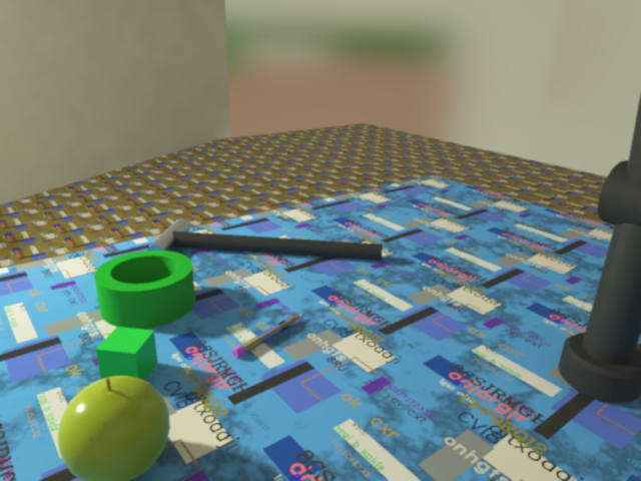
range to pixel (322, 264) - 729 mm
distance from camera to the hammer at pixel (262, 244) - 742 mm
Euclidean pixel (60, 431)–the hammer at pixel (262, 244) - 426 mm
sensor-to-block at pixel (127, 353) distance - 454 mm
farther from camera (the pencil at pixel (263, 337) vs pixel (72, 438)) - the pencil at pixel (263, 337)
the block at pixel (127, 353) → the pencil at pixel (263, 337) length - 141 mm
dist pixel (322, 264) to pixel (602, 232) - 521 mm
